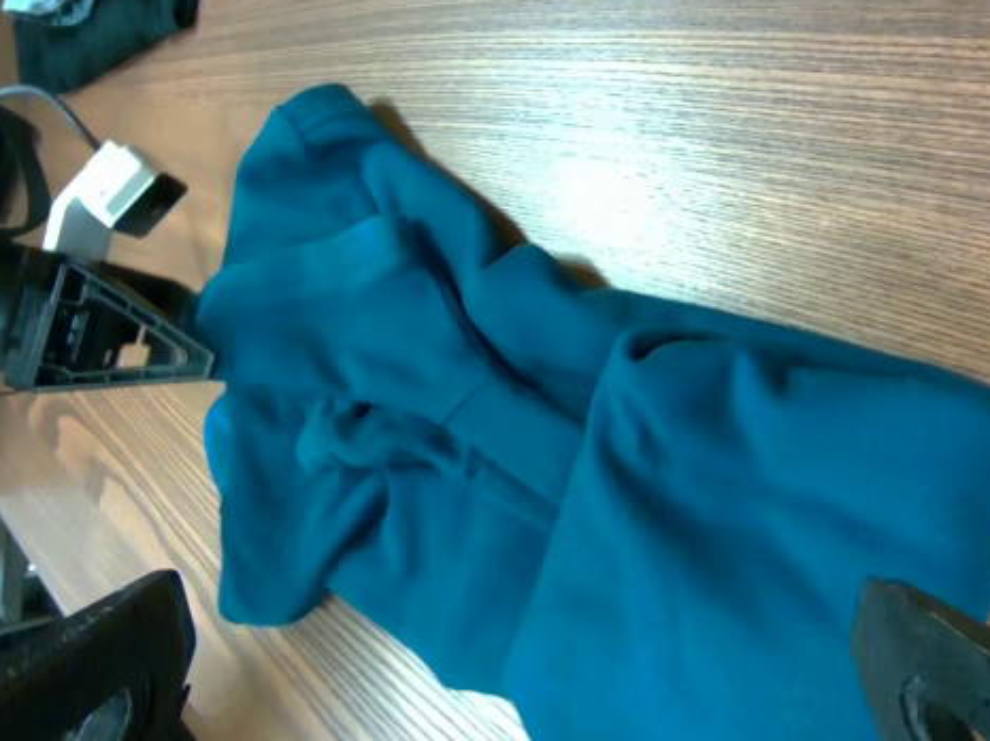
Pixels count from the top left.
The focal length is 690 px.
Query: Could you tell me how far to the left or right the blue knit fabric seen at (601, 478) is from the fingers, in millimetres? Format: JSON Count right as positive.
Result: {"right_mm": 21}
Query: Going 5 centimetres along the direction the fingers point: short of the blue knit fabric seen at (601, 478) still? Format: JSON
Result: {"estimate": true}
